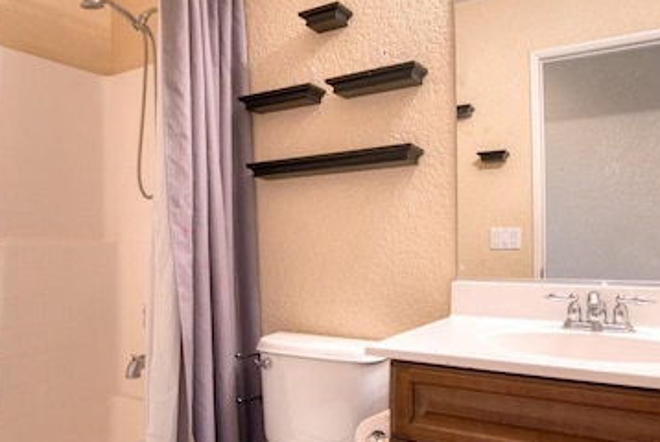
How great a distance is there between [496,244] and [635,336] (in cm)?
45

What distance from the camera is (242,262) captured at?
2.00 meters

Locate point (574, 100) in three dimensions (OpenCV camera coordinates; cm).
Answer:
(66, -33, 154)

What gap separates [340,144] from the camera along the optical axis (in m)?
1.89

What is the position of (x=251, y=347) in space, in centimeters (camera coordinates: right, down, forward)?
(-29, 47, 198)

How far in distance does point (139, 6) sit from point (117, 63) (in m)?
0.28

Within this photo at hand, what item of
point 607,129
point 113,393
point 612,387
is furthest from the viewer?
point 113,393

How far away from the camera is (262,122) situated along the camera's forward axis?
2.06 meters

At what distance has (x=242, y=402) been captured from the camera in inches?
74.7

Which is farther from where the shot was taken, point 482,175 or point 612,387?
point 482,175

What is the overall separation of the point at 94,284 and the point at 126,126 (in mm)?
735

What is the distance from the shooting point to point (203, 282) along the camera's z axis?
1.74 metres

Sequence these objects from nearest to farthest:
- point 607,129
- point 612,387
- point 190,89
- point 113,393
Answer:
point 612,387 < point 607,129 < point 190,89 < point 113,393

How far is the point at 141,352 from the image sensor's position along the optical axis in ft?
7.70

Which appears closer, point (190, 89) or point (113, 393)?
point (190, 89)

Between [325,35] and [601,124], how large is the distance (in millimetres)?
947

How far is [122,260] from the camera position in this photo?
8.00 feet

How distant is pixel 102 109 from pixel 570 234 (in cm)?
206

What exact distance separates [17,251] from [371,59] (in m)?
1.52

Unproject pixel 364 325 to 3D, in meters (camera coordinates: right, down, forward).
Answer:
(0.11, 0.35, 1.82)

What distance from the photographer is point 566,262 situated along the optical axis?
5.02ft

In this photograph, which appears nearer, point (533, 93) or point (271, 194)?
point (533, 93)

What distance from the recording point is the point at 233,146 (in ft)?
6.61
